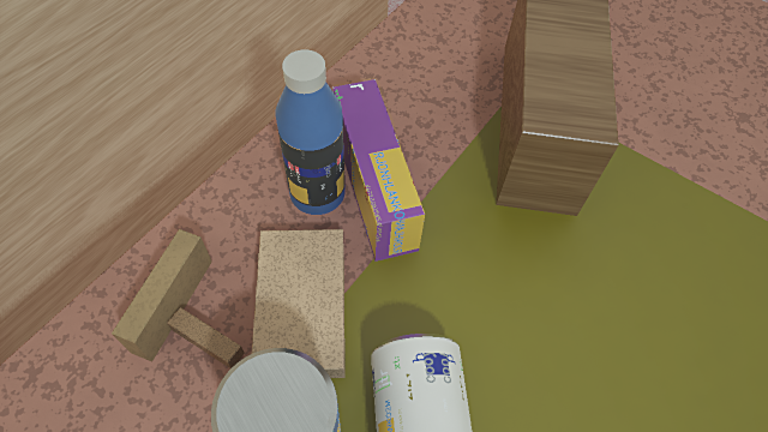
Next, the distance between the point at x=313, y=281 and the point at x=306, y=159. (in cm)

About 10cm.

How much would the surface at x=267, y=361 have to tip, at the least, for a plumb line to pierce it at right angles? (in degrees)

About 0°.

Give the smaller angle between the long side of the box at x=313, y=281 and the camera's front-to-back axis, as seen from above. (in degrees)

About 6°.

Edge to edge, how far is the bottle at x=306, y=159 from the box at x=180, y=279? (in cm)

About 9cm.

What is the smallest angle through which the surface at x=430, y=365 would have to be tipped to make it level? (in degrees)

About 10°.

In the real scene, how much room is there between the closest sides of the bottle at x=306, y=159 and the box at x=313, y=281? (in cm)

About 3cm.

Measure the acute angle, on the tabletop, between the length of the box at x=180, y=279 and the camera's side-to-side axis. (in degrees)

About 69°.

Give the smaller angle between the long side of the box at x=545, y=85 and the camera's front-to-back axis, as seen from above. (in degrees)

About 5°.

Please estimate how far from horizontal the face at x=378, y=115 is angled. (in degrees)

About 0°.

